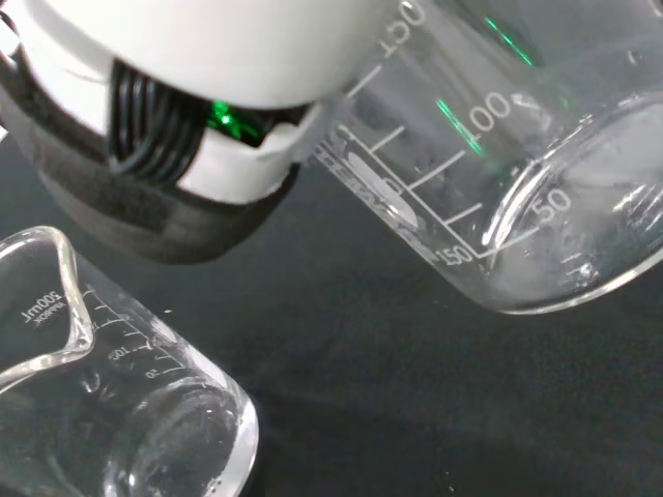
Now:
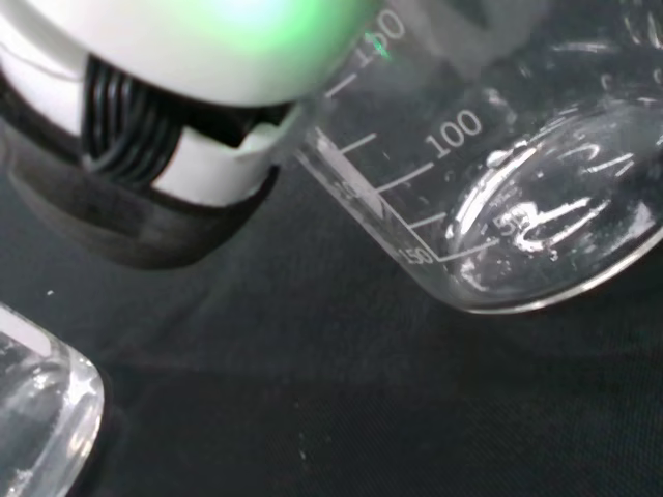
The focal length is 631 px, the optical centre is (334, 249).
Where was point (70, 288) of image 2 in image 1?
[191, 310]
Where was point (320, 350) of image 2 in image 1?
[453, 406]
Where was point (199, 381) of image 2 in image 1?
[344, 416]
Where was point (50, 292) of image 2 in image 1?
[168, 311]
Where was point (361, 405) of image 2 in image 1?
[496, 456]
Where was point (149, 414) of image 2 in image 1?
[302, 438]
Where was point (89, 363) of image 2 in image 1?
[241, 389]
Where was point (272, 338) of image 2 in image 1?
[407, 389]
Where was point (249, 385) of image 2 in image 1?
[392, 426]
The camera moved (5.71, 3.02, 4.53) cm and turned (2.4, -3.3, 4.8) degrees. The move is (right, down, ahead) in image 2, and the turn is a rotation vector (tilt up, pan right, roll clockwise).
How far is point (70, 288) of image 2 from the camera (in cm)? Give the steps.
In image 1: (191, 310)
Lens distortion: small
Corrected for the turn = (191, 310) rotated by (-2.4, 3.3, -4.8) degrees = (235, 346)
Parallax in x = 235 - 70 = 165 px
Pixels from centre = 235 - 334 = -99 px
Depth = (focal length · move right - pixels from centre · move ahead) / parallax = (631 · 5.71 - (-99) · 4.53) / 165 = (3603.01 - (-448.47)) / 165 = 4051.48 / 165 = 24.6 cm
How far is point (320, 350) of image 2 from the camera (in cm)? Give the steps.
In image 1: (453, 406)
Lens distortion: small
Corrected for the turn = (453, 406) rotated by (-2.4, 3.3, -4.8) degrees = (507, 424)
Parallax in x = 507 - 320 = 187 px
Pixels from centre = 507 - 334 = 173 px
Depth = (focal length · move right - pixels from centre · move ahead) / parallax = (631 · 5.71 - 173 · 4.53) / 187 = (3603.01 - 783.69) / 187 = 2819.32 / 187 = 15.1 cm
